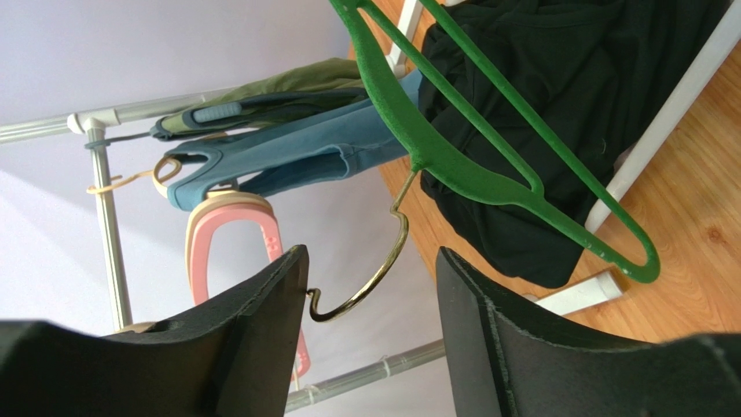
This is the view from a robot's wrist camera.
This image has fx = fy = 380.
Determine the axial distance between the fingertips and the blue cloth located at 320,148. 289 mm
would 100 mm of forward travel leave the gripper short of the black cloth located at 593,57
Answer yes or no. yes
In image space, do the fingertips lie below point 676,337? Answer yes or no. no
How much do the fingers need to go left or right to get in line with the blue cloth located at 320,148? left 73 mm
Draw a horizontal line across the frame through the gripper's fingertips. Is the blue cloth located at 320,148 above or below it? above
